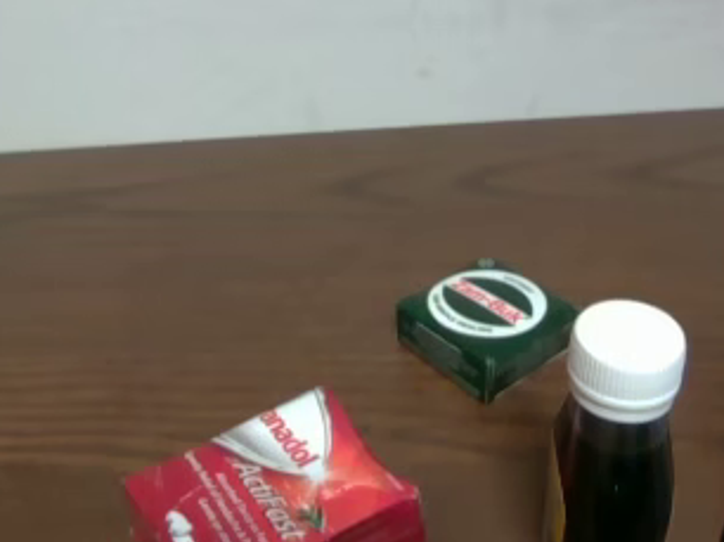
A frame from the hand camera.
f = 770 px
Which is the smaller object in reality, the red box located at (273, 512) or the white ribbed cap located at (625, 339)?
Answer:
The white ribbed cap
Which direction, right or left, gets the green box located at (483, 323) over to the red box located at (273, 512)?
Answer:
Left
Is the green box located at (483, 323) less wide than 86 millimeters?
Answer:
Yes
